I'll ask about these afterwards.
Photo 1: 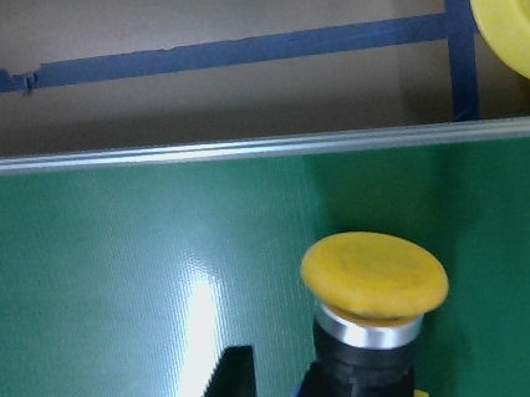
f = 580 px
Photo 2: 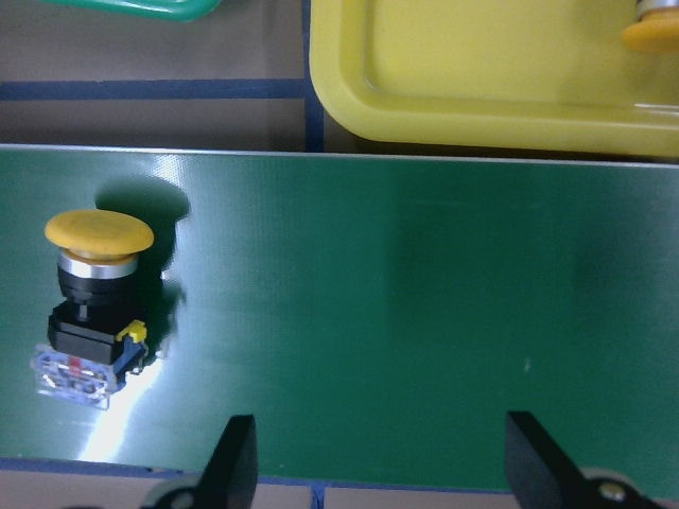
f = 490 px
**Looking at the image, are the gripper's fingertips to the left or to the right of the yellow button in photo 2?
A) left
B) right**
B)

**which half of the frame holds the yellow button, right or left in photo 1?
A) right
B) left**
A)

